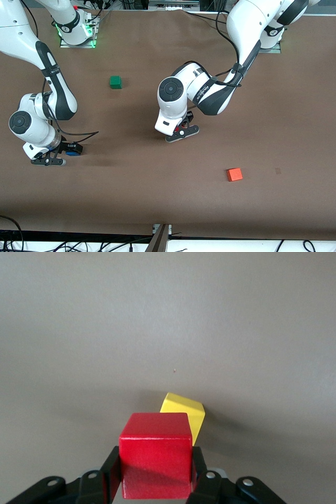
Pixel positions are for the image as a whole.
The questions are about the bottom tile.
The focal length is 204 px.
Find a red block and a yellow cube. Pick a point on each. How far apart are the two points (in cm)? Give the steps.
Red block: pixel (156, 454), depth ≈ 13.5 cm
Yellow cube: pixel (192, 409), depth ≈ 23.5 cm
Gap in the image plane ≈ 3.8 cm
Depth gap = 23.5 − 13.5 = 10.0 cm
Distance = √(gap in the image plane² + depth gap²) = √(3.8² + 10.0²) = 10.7 cm
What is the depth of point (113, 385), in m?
0.284
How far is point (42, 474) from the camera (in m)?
0.307
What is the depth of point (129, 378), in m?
0.281
